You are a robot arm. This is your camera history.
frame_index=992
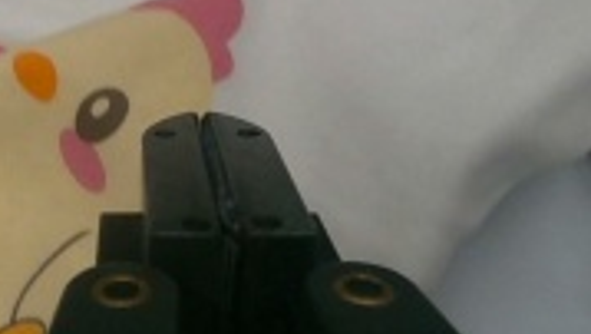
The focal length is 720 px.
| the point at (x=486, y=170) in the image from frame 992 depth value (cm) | 15 |
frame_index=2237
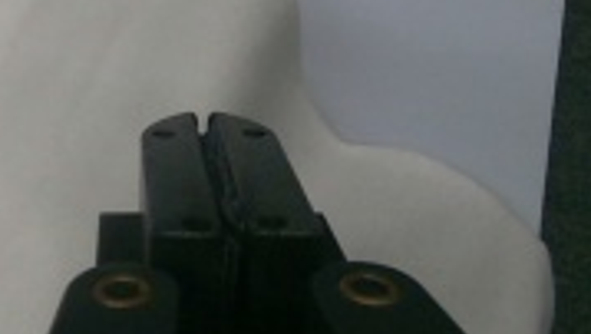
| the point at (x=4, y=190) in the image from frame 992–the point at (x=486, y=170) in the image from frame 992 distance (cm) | 10 |
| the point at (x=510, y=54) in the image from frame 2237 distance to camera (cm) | 17 |
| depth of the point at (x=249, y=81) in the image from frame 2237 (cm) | 14 |
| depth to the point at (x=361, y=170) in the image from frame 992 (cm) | 15 |
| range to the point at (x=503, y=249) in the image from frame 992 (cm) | 16 |
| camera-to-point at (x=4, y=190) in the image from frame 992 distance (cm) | 13 |
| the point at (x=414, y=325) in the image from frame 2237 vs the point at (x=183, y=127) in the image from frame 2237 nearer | point at (x=414, y=325) in the image from frame 2237 |
